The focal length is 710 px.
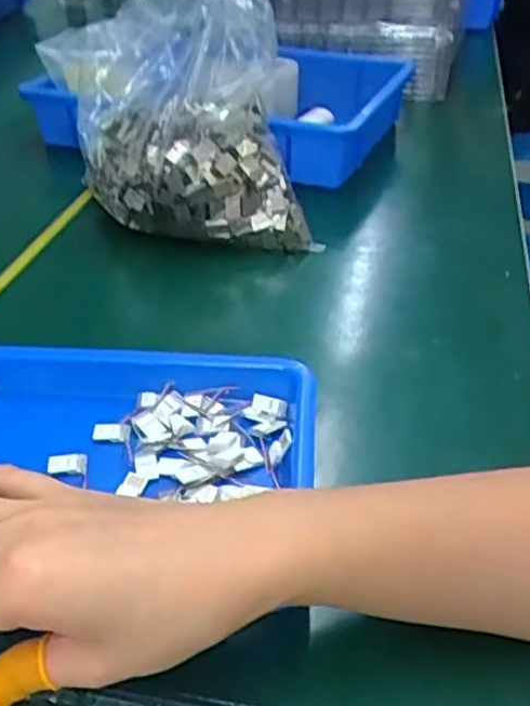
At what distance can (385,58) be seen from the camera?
843 millimetres

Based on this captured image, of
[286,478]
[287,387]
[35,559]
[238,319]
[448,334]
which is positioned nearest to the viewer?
[35,559]

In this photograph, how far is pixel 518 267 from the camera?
0.56 metres

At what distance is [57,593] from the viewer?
22.7 cm

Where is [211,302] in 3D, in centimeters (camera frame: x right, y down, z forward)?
(-4.7, -4.5, 63.0)

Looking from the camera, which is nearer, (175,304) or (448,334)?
(448,334)

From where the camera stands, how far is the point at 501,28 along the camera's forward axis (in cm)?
125.2

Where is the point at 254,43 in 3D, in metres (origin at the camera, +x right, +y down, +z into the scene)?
(-0.009, -0.254, 0.601)

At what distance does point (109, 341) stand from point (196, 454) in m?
0.32

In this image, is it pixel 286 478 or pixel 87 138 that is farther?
pixel 87 138

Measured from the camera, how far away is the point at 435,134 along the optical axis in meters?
0.87

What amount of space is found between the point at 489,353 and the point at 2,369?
1.016ft

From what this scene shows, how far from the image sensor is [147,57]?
2.083 ft

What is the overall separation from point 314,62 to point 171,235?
358 millimetres

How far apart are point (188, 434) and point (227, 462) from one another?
35mm

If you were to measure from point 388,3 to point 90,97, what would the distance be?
45.7 cm

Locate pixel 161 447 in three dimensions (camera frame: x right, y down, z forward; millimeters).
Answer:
(-57, 52, 388)

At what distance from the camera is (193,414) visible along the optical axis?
41.1 cm

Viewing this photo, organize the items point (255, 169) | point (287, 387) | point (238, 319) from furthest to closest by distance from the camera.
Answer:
point (238, 319), point (255, 169), point (287, 387)

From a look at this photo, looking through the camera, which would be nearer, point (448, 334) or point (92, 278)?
point (448, 334)

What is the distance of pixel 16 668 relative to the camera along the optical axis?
24.8 centimetres

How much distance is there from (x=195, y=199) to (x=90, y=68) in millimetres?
166

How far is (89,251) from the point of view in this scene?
63.6cm
